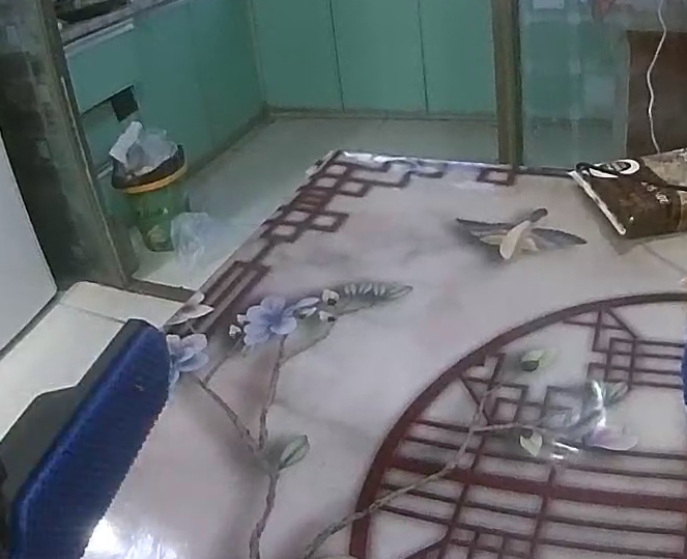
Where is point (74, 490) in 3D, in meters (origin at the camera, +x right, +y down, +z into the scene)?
(-0.040, 0.032, 0.085)

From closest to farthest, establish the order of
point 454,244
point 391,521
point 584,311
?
point 391,521 < point 584,311 < point 454,244

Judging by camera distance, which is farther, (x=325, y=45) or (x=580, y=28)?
(x=325, y=45)

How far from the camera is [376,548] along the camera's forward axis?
0.354 m

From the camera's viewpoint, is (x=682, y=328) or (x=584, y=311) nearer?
(x=682, y=328)

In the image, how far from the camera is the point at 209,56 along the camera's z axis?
2.543 meters

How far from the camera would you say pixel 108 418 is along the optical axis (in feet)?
0.316

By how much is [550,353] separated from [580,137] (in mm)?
859

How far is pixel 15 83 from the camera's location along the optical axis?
1.701 meters

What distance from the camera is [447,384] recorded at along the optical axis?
1.493ft

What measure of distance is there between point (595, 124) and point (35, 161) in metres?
1.648

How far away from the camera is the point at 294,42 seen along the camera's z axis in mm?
2775

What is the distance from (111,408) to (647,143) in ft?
3.860

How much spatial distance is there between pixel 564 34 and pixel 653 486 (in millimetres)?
940

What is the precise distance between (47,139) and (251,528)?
173.6 cm

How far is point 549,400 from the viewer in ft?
1.390

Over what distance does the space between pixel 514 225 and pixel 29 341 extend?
168.9 centimetres

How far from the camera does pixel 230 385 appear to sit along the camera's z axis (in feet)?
1.604

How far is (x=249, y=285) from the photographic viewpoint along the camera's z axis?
1.939 ft

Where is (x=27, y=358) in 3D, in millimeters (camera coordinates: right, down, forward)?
(-948, 272, 1746)

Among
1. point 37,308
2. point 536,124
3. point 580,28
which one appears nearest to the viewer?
point 580,28

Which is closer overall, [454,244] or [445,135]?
[454,244]

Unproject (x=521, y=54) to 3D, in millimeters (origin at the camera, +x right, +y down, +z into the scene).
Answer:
(329, -413, 1096)
